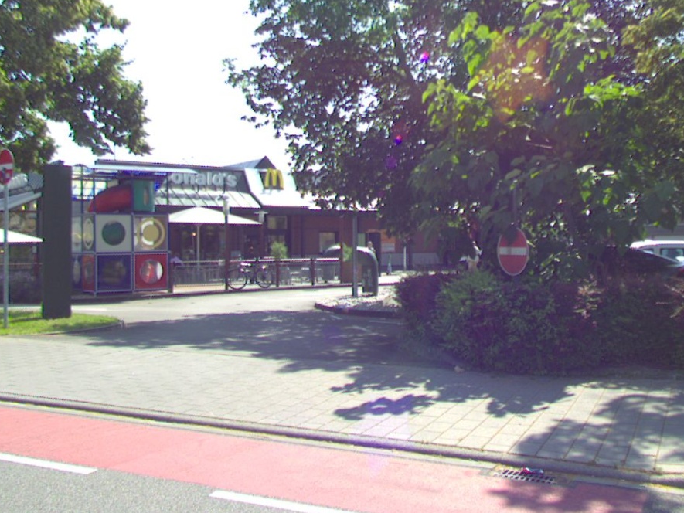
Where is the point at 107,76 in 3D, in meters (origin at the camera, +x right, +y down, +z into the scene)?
(-5.27, -3.92, 17.27)

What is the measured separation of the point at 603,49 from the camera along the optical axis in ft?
33.1

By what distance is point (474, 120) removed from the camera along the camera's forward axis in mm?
9893

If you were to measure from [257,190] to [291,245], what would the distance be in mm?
3597

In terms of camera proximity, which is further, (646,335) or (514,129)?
(514,129)

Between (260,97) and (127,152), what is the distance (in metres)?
3.20

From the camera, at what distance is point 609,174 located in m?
11.0

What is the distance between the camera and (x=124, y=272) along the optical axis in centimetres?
2488

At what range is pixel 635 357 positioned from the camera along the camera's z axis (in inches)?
335

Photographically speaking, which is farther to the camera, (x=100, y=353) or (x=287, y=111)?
(x=287, y=111)

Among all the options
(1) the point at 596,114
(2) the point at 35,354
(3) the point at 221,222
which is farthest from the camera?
(3) the point at 221,222

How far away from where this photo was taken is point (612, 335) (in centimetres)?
838

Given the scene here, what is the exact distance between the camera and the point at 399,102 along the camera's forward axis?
18568mm

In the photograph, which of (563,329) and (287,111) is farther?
(287,111)

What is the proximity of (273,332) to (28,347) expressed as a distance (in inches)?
176

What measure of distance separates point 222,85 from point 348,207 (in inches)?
157

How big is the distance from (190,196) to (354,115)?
2077cm

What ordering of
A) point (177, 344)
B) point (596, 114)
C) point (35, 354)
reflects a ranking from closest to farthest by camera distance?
point (596, 114) < point (35, 354) < point (177, 344)

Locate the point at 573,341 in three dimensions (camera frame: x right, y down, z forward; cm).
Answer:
(247, 88, 822)

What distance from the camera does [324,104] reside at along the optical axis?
18.0 m

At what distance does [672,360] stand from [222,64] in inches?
484

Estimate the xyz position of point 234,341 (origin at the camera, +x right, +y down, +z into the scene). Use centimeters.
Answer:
(-171, 132, 1244)

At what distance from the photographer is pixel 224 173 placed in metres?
38.4
